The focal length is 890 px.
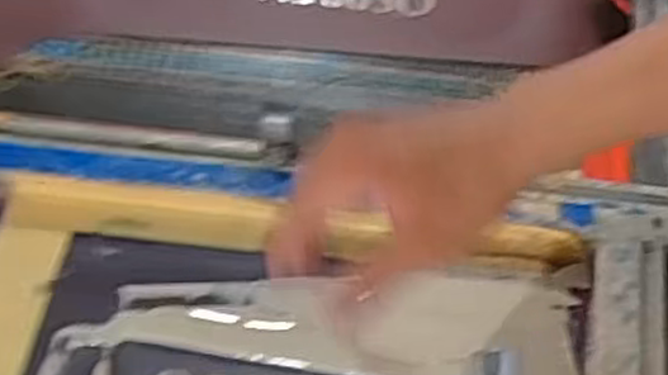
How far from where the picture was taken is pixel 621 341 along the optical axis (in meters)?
0.494

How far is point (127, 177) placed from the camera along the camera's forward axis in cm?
57.5

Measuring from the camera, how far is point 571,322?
20.62 inches

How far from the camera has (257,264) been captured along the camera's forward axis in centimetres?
56.4

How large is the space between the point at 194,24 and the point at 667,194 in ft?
1.139

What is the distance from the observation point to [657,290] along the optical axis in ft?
1.648

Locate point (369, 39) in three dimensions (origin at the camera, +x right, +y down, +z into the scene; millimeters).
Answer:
(26, -105, 627)

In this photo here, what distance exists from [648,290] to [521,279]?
7.6cm

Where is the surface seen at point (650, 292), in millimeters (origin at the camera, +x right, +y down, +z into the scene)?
(183, 61, 503)

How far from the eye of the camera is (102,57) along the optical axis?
645 millimetres

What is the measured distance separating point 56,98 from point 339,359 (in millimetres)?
271

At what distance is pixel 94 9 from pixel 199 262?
0.218 m

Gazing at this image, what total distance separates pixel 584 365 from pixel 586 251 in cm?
6.6

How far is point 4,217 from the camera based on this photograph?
1.953 feet

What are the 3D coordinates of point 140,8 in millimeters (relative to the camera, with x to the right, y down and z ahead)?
(-138, -130, 657)

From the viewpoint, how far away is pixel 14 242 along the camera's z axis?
0.588 meters

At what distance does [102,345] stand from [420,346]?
185 mm

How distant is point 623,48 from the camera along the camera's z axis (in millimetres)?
401
